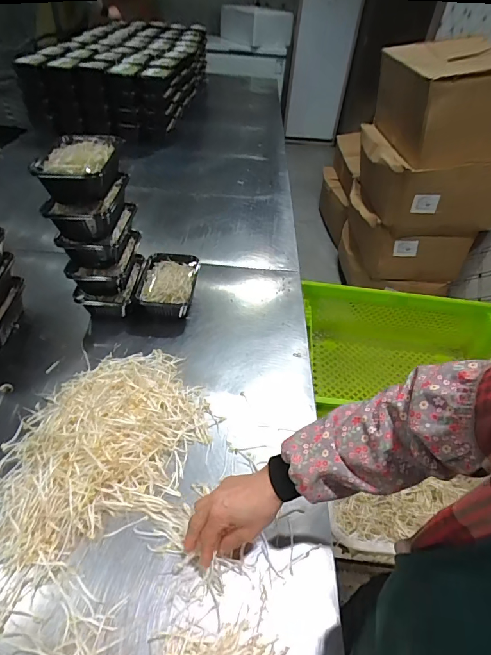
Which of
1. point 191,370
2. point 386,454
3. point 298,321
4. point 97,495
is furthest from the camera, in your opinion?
point 298,321

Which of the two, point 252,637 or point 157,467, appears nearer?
point 252,637

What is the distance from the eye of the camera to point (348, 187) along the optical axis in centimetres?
233.6

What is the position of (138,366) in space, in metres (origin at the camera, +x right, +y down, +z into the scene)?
(-0.201, 0.074, 0.705)

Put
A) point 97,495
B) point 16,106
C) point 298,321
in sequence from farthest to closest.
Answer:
point 16,106 > point 298,321 > point 97,495

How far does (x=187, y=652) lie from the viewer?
438 mm

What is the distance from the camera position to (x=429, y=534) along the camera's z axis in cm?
29.9

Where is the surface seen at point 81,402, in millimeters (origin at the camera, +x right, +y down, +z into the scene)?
(-261, 120, 599)

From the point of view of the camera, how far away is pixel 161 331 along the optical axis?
81.4cm

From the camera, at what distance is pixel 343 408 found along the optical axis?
0.49 m

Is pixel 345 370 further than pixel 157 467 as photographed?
Yes

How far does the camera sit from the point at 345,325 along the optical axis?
1.15 m

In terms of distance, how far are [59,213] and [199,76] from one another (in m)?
1.61

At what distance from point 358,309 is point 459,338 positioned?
329mm

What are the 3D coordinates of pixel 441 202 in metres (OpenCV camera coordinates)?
(0.853, -0.541, 1.636)

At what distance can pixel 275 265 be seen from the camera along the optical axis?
1.06 m

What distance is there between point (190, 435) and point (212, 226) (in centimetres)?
69.6

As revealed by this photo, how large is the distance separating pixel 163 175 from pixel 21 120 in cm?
151.3

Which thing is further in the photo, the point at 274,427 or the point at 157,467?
the point at 274,427

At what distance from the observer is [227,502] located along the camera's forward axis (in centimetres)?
46.4

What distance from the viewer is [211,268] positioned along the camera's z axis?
1024 mm

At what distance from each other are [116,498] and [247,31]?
277.5 centimetres

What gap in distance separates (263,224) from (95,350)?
0.65 m
